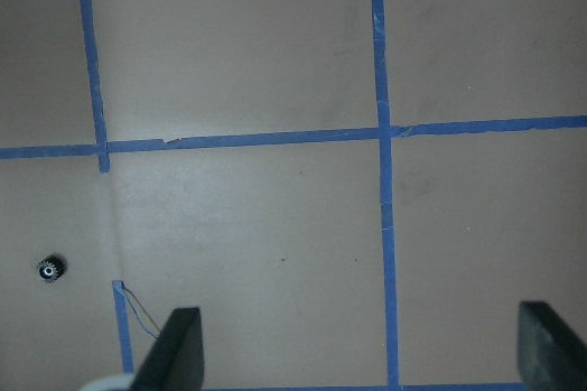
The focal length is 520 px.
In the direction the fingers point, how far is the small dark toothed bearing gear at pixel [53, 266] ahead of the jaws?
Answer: 30 centimeters
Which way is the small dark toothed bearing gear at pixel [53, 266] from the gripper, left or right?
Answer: Left
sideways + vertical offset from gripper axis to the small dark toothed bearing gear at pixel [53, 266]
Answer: 25 centimeters left / 10 centimeters down
